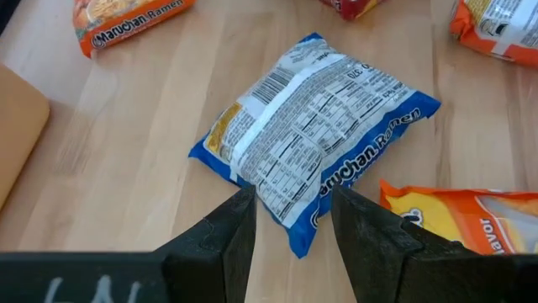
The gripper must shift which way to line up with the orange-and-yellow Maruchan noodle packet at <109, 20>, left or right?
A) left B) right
A)
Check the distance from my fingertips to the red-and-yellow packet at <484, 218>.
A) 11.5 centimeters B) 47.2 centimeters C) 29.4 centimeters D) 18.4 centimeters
A)
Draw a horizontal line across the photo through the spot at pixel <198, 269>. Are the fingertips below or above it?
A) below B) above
B)
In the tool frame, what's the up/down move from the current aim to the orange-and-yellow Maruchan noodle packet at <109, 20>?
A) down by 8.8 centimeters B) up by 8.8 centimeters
B)
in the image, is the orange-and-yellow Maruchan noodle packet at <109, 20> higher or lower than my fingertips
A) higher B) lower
A)
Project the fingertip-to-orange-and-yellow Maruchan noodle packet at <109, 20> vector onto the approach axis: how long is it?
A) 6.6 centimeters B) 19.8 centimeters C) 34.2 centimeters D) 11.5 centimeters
B)
